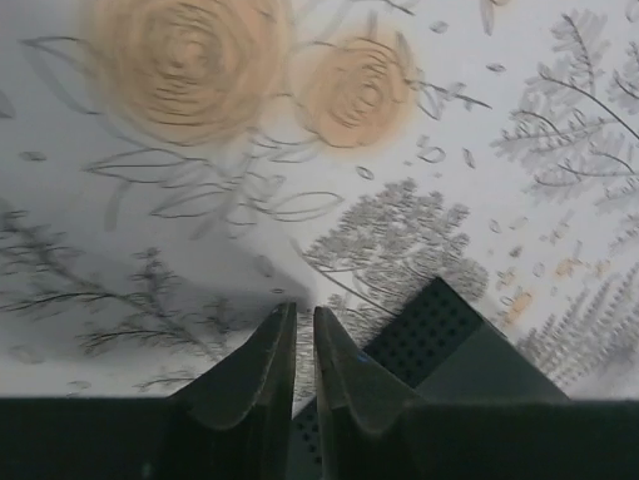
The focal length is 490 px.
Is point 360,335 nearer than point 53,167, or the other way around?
point 53,167

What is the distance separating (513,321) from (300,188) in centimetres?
14.3

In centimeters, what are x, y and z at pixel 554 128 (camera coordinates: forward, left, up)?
(16.0, -7.6, 3.6)

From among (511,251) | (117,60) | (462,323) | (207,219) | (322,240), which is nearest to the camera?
(117,60)

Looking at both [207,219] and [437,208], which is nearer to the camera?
[207,219]

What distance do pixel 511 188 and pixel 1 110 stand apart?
0.146m

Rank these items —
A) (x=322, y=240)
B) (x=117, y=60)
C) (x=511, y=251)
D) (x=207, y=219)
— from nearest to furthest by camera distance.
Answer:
(x=117, y=60)
(x=207, y=219)
(x=322, y=240)
(x=511, y=251)

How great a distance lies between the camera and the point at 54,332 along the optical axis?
115mm

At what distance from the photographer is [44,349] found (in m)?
0.116

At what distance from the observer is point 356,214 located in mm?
141

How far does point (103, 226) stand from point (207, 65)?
0.135ft

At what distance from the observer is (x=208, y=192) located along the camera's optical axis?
0.375 feet

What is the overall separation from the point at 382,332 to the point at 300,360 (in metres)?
0.032

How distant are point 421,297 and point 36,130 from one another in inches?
5.08

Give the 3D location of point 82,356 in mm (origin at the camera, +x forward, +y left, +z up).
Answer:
(123, 61, -30)

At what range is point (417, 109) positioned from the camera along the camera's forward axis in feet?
0.425

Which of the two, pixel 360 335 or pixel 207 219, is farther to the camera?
pixel 360 335

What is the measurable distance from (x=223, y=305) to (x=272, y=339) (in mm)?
31

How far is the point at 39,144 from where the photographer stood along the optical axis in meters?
0.092

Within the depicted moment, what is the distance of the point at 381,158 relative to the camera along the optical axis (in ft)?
0.438

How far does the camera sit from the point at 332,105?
0.385ft

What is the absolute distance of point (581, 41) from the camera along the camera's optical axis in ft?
0.474

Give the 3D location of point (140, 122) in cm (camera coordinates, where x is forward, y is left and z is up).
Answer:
(9.9, 3.6, 2.4)
